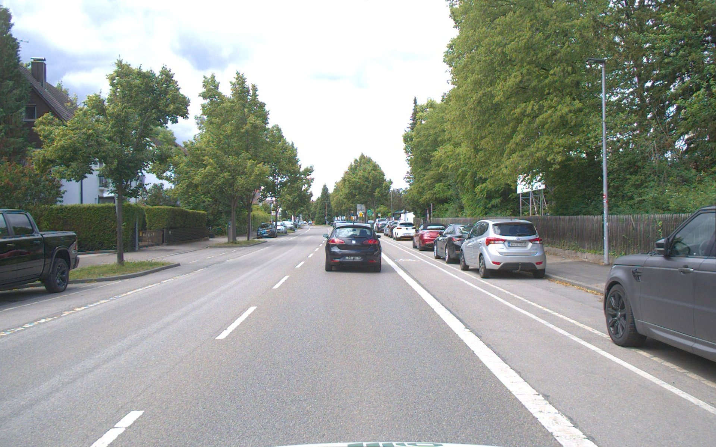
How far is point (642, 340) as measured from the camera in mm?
7502

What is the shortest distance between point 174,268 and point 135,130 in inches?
190

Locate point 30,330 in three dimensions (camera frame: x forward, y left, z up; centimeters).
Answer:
(897, 498, -158)

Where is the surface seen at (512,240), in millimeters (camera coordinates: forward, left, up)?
(16476, -4062, -525)

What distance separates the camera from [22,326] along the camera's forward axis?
31.5ft

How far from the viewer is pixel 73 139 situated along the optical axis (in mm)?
18565

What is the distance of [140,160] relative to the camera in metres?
20.7

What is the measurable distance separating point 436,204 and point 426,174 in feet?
10.2

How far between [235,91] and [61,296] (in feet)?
90.0

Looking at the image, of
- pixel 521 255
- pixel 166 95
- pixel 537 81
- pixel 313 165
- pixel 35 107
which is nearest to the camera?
pixel 521 255

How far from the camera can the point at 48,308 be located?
11681 mm

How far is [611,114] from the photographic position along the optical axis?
21166 millimetres

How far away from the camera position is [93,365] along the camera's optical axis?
6.56 meters

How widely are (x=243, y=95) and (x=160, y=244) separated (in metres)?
10.8

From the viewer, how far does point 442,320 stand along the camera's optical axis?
9425mm

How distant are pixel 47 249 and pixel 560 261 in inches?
606

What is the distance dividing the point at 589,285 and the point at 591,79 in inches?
453

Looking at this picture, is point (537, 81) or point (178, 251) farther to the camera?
point (178, 251)

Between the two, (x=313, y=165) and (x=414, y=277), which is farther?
(x=313, y=165)

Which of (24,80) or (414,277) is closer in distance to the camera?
(414,277)

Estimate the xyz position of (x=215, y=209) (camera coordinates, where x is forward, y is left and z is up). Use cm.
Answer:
(6703, 1654, 107)

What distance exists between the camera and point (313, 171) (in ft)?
230

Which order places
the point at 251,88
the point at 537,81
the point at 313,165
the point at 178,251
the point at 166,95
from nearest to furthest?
the point at 166,95
the point at 537,81
the point at 178,251
the point at 251,88
the point at 313,165
